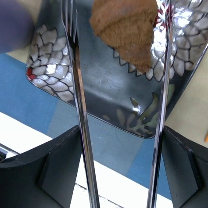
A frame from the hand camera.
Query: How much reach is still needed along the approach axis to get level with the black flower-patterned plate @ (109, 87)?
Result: 3.3 inches or so.
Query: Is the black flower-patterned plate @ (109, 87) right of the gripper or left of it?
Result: I'm going with left.
